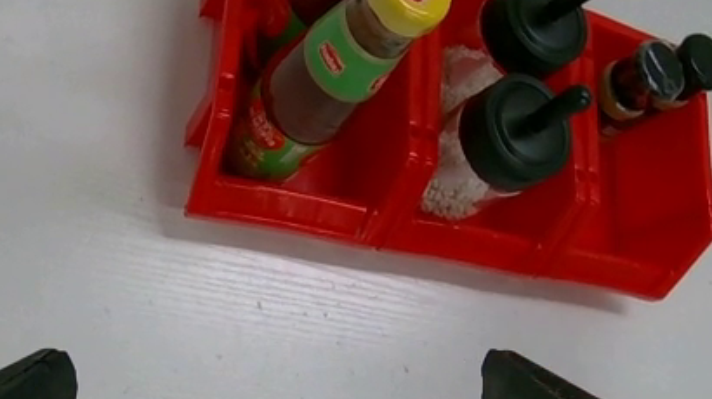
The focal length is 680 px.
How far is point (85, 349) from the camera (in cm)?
36.5
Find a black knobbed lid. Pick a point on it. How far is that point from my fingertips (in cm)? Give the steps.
Where the fingertips would meet: at (276, 363), depth ~ 14.9 cm
Black knobbed lid: at (532, 23), depth ~ 39.2 cm
Forward = object depth - fingertip depth = 39.2 - 14.9 = 24.3 cm
Right of the fingertips ~ 13.9 cm
Down from the fingertips ~ -17.1 cm
Straight-line distance = sqrt(forward**2 + right**2 + down**2) = sqrt(24.3**2 + 13.9**2 + (-17.1)**2) = 32.8 cm
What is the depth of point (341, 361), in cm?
42.2
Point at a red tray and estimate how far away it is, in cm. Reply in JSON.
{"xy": [624, 219], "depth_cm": 53.0}
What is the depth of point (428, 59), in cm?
39.5
